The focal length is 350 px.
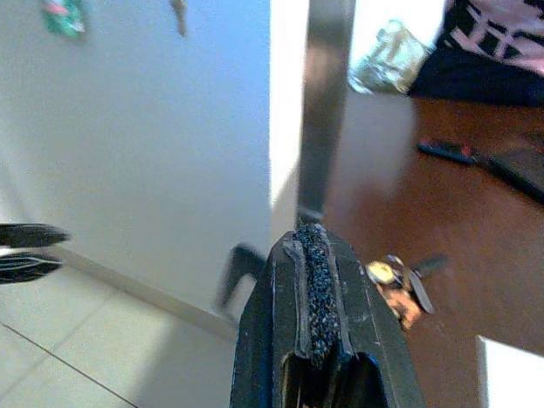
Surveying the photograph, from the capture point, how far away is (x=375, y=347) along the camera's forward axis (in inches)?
2.63

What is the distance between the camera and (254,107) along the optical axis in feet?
1.805

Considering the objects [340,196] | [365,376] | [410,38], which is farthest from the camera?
[410,38]

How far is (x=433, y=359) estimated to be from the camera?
26.6cm

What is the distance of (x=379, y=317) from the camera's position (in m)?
0.074

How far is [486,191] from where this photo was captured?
49.4 cm

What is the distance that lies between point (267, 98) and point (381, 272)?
0.321m

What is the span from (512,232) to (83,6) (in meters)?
0.754

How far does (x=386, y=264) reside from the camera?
1.180 ft

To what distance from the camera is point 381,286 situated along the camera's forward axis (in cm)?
33.2

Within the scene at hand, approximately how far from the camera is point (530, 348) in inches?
10.86

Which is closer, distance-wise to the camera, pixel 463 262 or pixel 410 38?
pixel 463 262

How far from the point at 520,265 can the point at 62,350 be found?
1093 mm

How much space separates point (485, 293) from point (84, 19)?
74.3 cm

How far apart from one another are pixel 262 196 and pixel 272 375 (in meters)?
0.575

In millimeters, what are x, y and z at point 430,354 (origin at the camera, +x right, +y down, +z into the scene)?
(121, 115, 271)

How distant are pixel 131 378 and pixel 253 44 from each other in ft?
2.831

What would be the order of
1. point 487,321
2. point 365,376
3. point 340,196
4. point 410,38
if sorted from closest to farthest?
1. point 365,376
2. point 487,321
3. point 340,196
4. point 410,38

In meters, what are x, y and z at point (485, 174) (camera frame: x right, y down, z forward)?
(0.329, -0.046, 0.542)

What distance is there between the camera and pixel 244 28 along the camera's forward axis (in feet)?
1.623

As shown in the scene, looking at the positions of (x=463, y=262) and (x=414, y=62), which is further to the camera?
(x=414, y=62)

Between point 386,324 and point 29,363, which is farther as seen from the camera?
point 29,363

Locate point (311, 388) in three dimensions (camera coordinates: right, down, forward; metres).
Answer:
(0.008, 0.037, 0.071)
